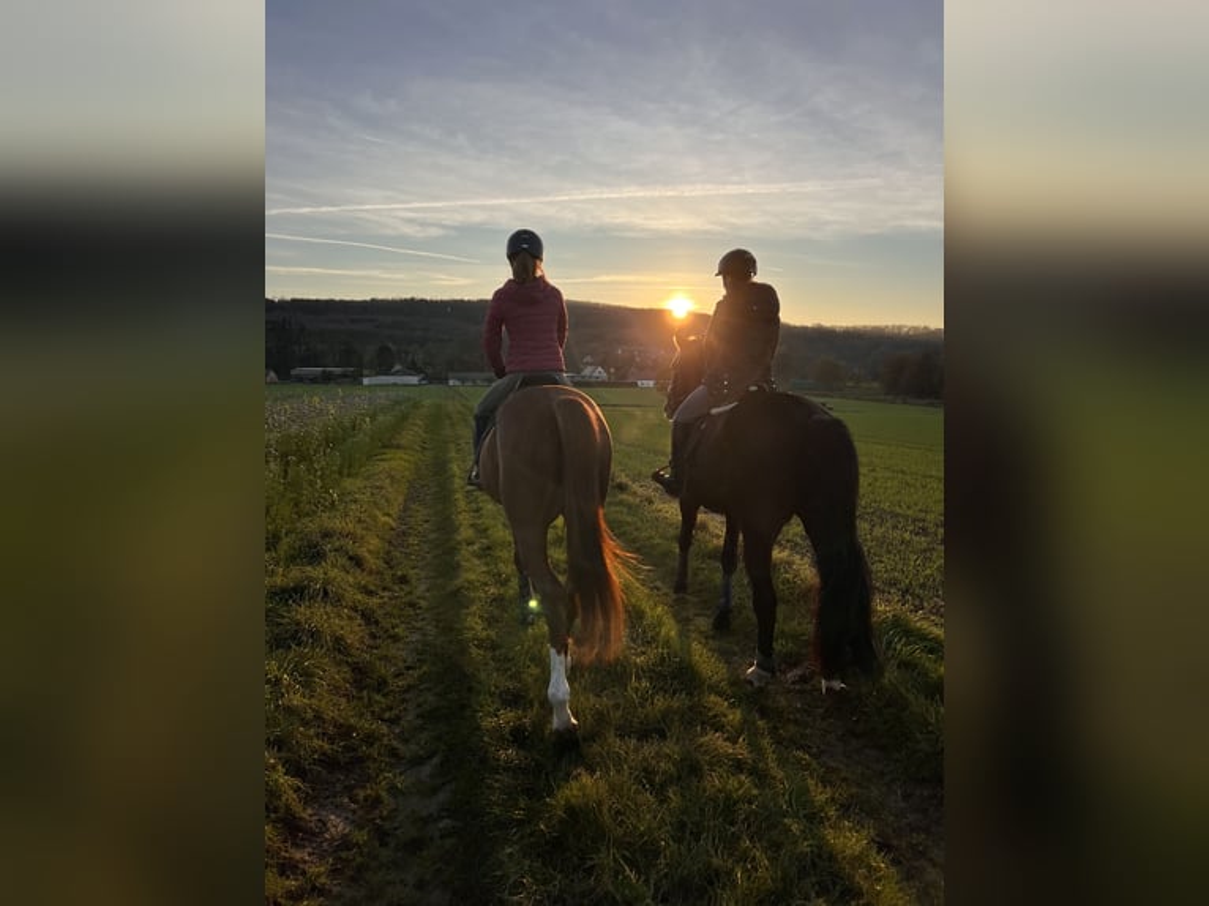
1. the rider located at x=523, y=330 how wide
1.4 feet
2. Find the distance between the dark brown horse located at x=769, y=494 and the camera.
12.9 feet
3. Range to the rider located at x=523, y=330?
13.2 feet
